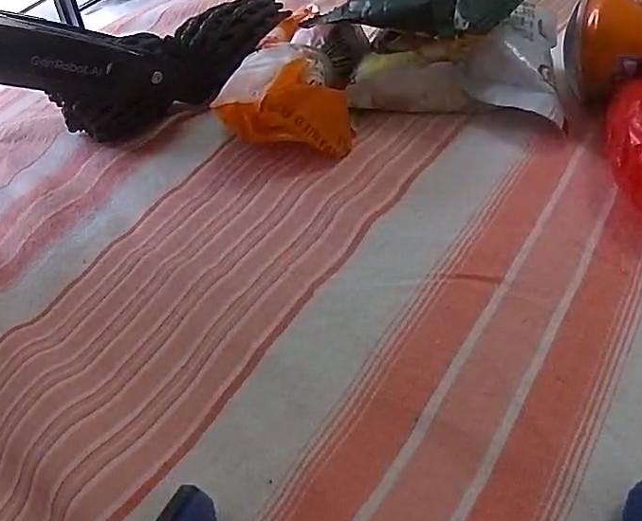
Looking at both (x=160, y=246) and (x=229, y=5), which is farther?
(x=229, y=5)

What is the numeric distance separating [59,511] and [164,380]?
4.5 centimetres

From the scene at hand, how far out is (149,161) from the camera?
0.242 m

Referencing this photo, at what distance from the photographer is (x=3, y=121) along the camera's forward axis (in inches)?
13.19

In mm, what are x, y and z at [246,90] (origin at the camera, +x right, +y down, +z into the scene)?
(-28, -61, 201)

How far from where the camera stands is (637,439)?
0.111m

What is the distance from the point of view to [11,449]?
142 mm

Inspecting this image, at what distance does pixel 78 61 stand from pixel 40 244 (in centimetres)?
7.2

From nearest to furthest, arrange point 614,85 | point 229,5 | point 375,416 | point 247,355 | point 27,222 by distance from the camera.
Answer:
point 375,416
point 247,355
point 614,85
point 27,222
point 229,5

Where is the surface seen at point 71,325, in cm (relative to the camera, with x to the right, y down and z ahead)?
(-8.1, 1.8, 17.5)

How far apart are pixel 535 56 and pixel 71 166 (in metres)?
0.206

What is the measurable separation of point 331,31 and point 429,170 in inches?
3.23

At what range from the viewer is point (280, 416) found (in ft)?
0.441

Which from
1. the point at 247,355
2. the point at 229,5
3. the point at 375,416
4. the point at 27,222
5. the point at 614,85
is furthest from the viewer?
the point at 229,5

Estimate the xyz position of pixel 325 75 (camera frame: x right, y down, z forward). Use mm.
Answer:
(0, -70, 214)

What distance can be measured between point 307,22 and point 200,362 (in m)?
0.156

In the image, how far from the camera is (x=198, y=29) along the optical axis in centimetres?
25.9

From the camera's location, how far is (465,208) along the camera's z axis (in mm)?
179

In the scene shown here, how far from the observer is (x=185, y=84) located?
10.11 inches

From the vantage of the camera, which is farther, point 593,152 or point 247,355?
point 593,152

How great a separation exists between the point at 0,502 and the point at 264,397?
8.0cm

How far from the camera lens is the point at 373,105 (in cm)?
22.9

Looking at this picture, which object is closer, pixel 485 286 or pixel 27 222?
pixel 485 286
